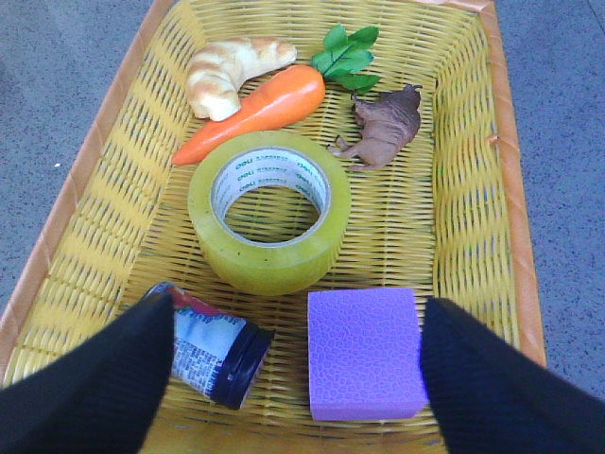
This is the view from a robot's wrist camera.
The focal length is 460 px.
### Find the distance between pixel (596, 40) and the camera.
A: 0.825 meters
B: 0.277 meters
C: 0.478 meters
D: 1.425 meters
C: 0.478 meters

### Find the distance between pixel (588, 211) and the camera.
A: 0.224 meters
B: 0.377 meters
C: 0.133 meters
B: 0.377 meters

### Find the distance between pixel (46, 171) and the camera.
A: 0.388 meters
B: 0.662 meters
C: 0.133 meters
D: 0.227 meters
A: 0.388 meters

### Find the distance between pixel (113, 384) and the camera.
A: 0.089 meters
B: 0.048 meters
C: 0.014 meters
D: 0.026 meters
A: 0.089 meters

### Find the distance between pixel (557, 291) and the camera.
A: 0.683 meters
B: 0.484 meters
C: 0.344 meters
C: 0.344 meters

